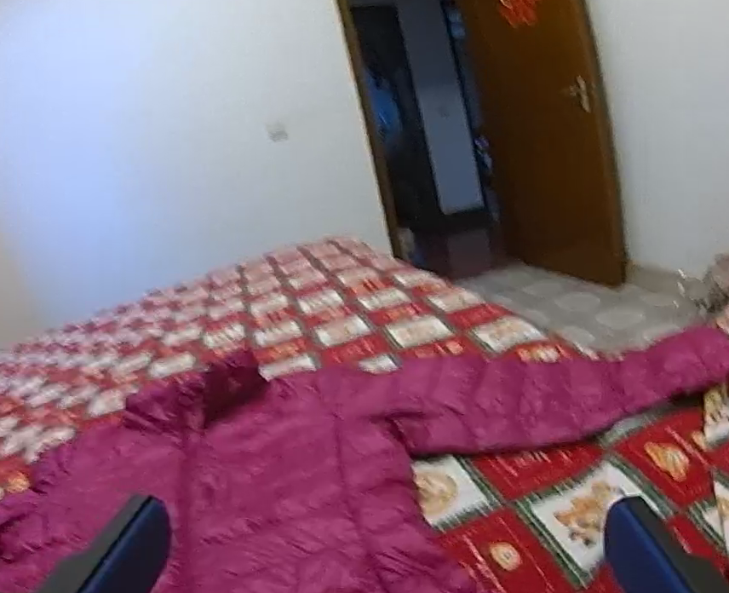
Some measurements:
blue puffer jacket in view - no
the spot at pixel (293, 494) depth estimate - 1.3 feet
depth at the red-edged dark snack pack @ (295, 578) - not visible
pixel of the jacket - (297, 588)
